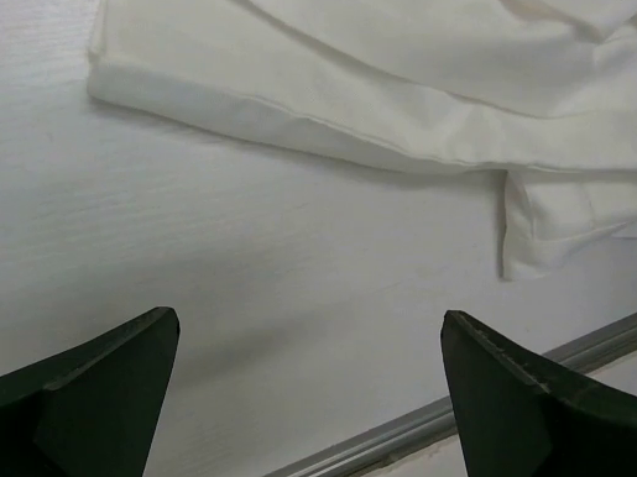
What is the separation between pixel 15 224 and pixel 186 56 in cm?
10.4

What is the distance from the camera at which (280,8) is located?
0.229 metres

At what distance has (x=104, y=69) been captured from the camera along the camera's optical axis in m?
0.210

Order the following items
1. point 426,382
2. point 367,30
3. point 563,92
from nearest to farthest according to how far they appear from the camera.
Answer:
point 367,30
point 563,92
point 426,382

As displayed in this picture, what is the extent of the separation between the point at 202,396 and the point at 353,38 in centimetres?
19.7

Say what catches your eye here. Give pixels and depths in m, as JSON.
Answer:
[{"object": "thin metal rail", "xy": [433, 422], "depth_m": 0.325}, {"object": "cloth", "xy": [408, 63], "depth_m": 0.238}]

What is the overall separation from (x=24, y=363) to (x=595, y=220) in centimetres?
32.4

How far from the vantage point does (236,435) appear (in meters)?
0.269

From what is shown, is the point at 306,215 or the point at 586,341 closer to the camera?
the point at 306,215

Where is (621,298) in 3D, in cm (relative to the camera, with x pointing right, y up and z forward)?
(23.9, -4.7, 37.4)

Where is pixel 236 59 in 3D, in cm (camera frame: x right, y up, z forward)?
(-3.8, 8.2, 22.9)

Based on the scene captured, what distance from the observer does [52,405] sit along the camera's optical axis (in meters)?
0.084

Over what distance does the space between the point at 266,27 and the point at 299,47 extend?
1.8 cm

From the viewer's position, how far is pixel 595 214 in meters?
0.297

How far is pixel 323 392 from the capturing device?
0.286m

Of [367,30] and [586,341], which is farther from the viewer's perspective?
[586,341]

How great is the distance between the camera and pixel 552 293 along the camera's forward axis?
1.123 feet

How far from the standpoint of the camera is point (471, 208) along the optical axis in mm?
299
